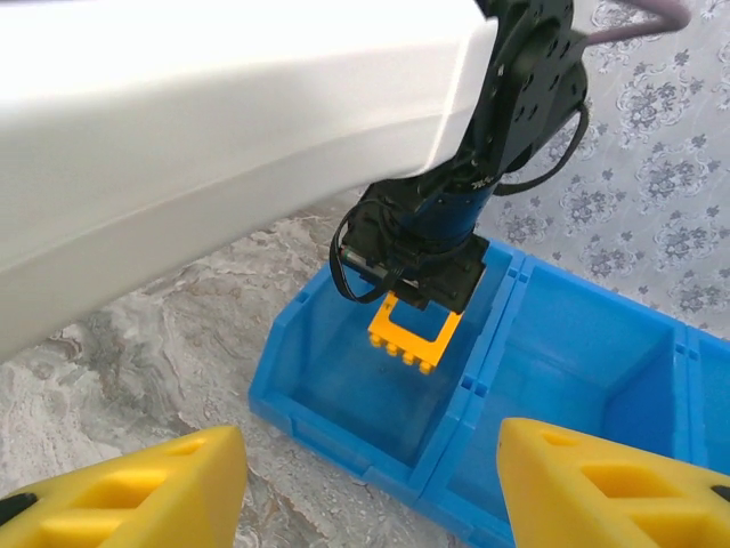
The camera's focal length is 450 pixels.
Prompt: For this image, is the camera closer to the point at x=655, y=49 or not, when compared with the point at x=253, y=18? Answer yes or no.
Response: No

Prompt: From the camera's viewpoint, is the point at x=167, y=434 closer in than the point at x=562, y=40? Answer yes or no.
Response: No

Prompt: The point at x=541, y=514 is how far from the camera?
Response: 7.3 cm

